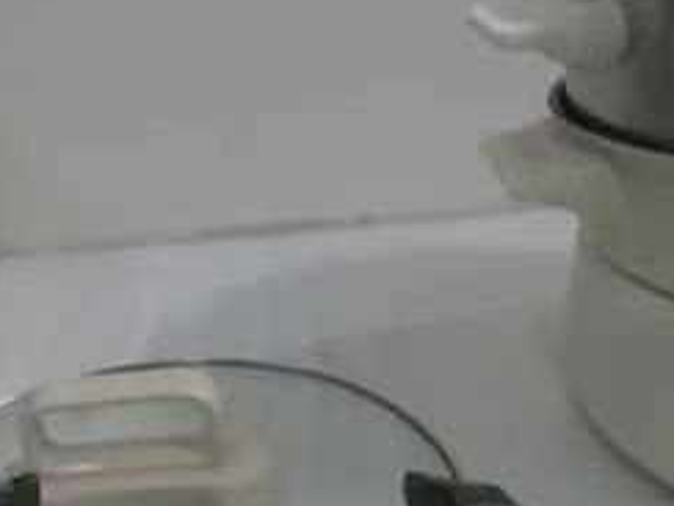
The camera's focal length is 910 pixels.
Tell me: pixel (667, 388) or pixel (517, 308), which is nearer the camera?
From the camera's viewpoint, the closer of pixel (667, 388) and pixel (517, 308) is pixel (667, 388).
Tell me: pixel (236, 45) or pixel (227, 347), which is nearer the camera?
From the camera's viewpoint, the closer of pixel (236, 45) and pixel (227, 347) is pixel (227, 347).
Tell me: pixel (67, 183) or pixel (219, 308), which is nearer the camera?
From the camera's viewpoint, the closer of pixel (67, 183) and pixel (219, 308) is pixel (219, 308).
